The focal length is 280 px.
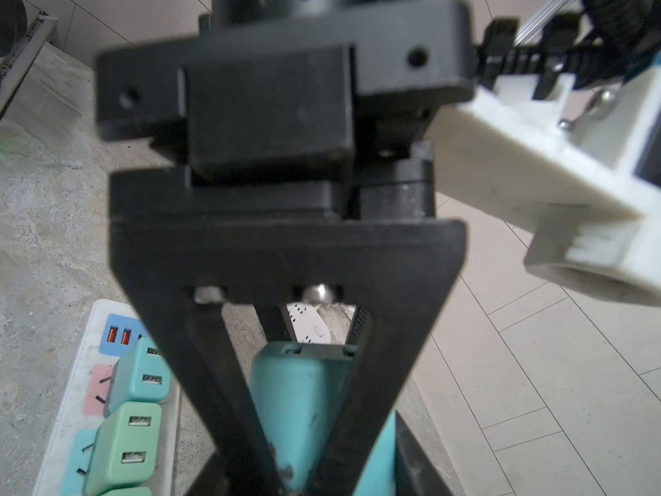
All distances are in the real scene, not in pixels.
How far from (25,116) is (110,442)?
0.37m

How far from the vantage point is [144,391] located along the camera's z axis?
17.0cm

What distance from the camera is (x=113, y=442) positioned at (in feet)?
0.48

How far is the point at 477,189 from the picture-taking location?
0.10 m

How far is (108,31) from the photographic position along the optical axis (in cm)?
46.9

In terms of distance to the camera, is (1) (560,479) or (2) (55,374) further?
(1) (560,479)

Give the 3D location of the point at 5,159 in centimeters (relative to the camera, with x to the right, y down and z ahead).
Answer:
(-32.6, -8.4, 26.4)

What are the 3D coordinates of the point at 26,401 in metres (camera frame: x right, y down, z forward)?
(-0.216, 0.101, 0.177)

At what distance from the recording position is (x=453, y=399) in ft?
2.01

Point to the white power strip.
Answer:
[70, 389]

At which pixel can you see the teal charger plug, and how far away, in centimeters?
(296, 401), 7.0 centimeters

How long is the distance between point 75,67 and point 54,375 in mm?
449

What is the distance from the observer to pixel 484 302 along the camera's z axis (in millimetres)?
631

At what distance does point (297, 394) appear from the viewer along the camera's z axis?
71 mm

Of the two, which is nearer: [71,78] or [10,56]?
[10,56]

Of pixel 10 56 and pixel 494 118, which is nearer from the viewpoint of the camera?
pixel 494 118

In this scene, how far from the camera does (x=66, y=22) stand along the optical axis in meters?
0.45

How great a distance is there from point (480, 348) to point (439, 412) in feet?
0.53

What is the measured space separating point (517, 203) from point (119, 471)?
22.0 cm
